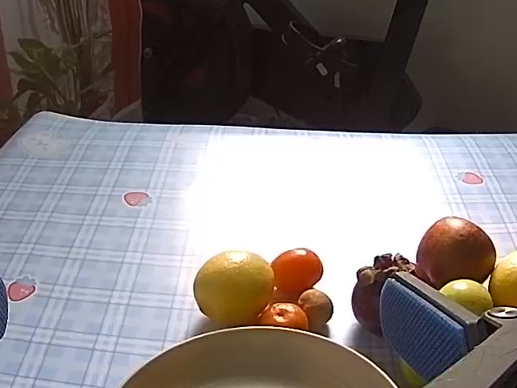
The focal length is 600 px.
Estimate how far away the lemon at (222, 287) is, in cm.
44.1
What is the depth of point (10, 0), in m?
1.037
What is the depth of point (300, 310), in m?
0.414
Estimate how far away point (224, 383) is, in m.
0.384
